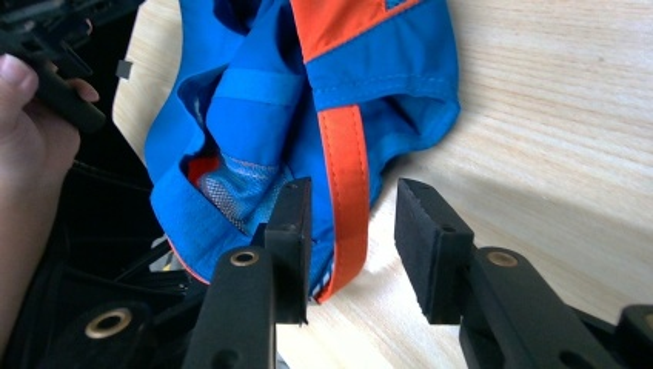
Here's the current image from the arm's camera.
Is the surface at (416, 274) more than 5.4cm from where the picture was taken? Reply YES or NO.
YES

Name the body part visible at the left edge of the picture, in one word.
Hand

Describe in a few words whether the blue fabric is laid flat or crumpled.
Crumpled and bunched up

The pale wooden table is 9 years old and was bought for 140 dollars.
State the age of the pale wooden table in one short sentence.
The pale wooden table is 9 years old.

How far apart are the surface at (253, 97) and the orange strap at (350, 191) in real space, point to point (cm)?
6.8

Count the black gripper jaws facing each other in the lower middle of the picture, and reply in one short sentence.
There are two black gripper jaws.

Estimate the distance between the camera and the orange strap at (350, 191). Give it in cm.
11.4

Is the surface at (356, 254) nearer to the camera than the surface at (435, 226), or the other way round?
surface at (435, 226)

